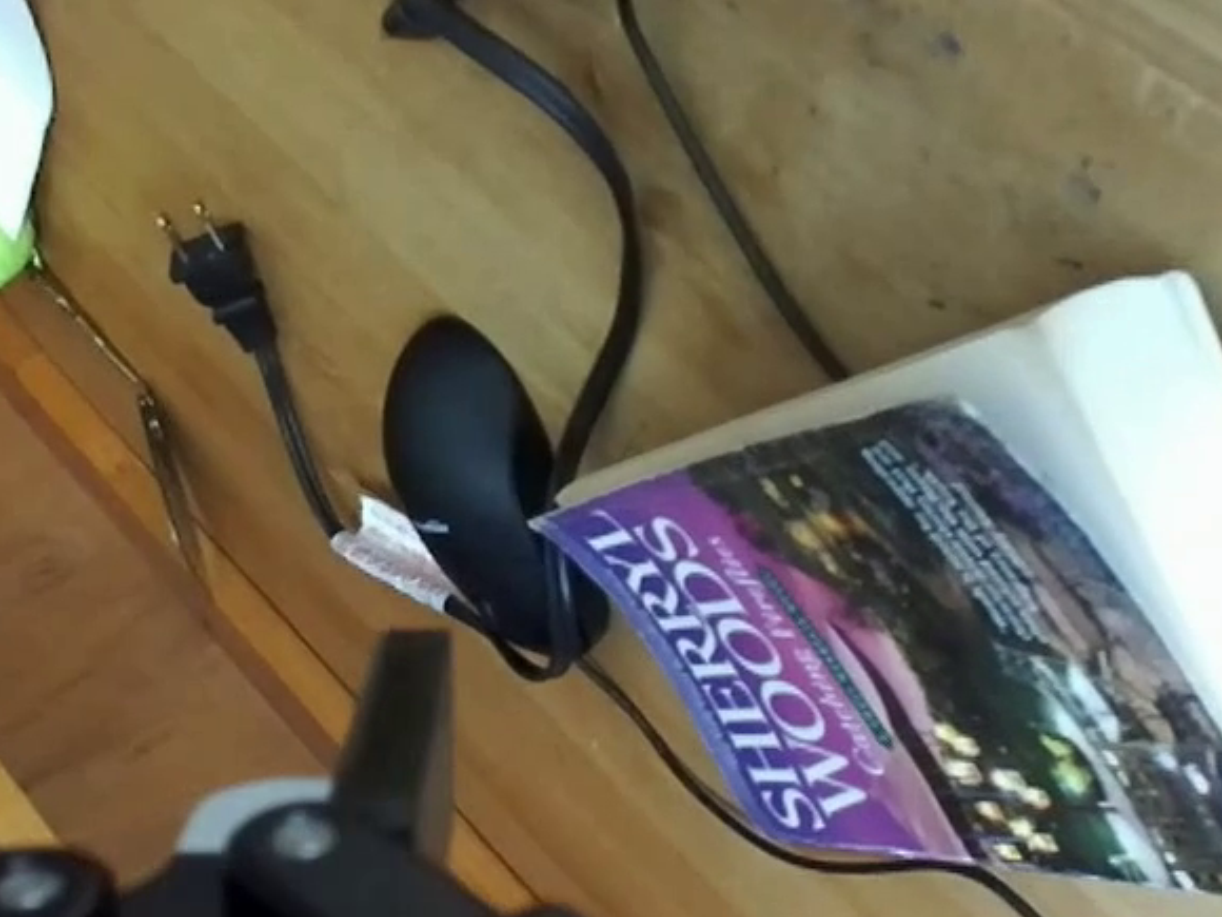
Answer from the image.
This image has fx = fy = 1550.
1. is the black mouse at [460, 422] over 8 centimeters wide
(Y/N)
N
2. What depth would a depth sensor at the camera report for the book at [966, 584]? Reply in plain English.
26.2 centimeters, roughly.
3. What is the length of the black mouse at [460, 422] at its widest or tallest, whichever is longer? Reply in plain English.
9.2 centimeters, roughly.
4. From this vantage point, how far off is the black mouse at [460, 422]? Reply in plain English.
That's 42.3 centimeters.
